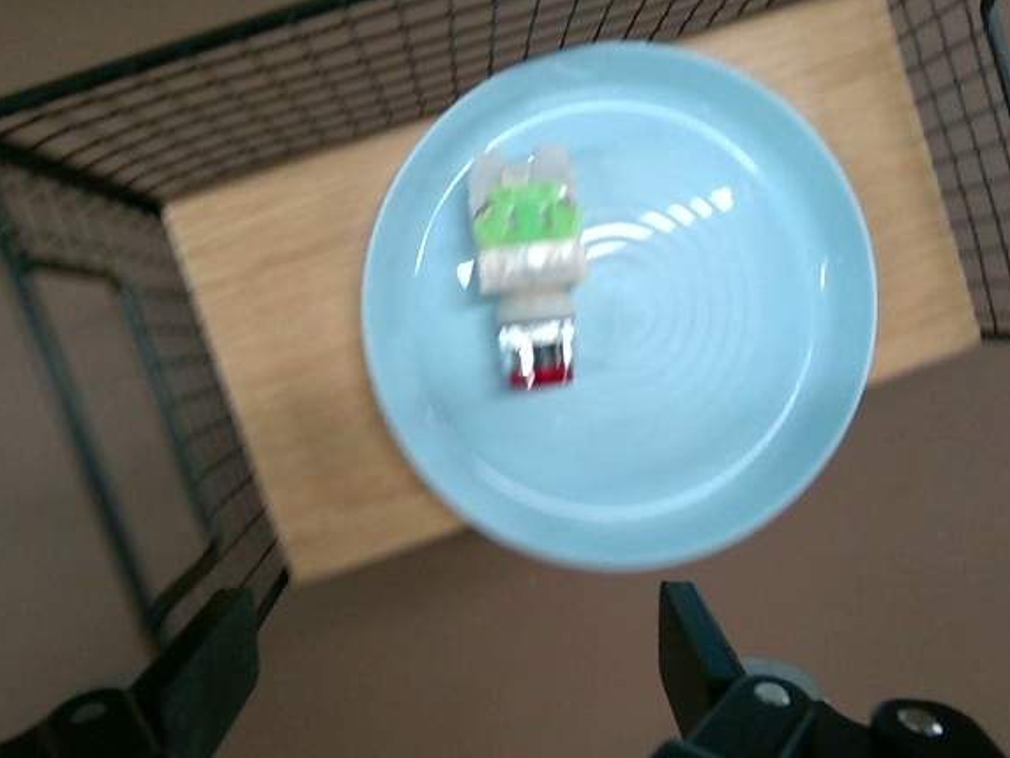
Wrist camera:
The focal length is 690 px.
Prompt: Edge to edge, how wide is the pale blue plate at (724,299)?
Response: 18.7 cm

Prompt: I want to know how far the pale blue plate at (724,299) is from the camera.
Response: 26.1 cm

